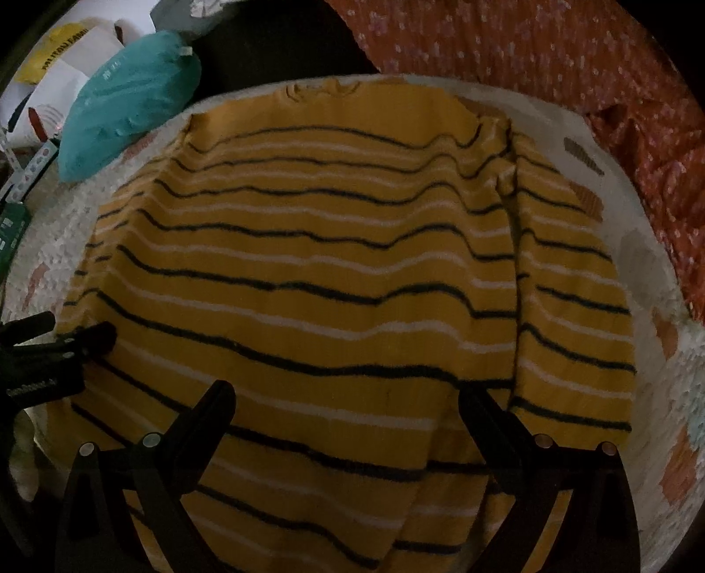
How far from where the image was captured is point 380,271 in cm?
15.3

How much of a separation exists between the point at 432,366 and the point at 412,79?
0.46 m

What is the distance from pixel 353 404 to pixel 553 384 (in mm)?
114

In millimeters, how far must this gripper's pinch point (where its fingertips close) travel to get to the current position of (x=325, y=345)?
20

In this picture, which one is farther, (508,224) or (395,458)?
(508,224)

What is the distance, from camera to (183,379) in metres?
0.13

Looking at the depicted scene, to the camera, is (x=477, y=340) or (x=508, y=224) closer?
(x=477, y=340)

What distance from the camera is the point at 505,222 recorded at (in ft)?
0.54

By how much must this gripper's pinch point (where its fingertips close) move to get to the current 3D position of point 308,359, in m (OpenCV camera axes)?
(-0.021, -0.008, 0.003)

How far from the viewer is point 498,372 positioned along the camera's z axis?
124 mm

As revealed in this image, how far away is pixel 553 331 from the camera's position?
5.15 inches

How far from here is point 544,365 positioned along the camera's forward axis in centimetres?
12.0

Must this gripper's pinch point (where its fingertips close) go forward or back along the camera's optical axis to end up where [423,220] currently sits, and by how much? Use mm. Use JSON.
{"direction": "forward", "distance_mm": 25}

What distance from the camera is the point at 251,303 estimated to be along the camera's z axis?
0.15 m

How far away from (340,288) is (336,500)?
0.359 feet

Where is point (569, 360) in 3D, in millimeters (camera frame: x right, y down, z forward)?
(136, 36, 122)

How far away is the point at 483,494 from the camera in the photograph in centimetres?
9.2

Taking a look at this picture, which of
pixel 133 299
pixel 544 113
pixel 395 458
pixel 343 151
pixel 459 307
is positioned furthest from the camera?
pixel 544 113

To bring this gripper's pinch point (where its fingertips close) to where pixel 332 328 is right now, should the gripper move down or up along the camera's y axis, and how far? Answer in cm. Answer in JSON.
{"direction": "up", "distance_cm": 2.3}

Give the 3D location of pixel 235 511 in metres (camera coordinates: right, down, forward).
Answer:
(-0.055, 0.104, 0.096)

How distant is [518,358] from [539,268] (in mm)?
72

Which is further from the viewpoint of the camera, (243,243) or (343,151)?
(343,151)

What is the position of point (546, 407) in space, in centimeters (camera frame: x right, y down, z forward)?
(10.7, 5.7, 11.0)

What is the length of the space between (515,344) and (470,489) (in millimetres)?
81

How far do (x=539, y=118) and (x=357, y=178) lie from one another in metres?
0.35

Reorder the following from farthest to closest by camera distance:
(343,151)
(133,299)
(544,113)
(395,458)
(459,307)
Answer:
(544,113) → (343,151) → (133,299) → (459,307) → (395,458)

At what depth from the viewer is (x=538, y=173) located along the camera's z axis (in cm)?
17.5
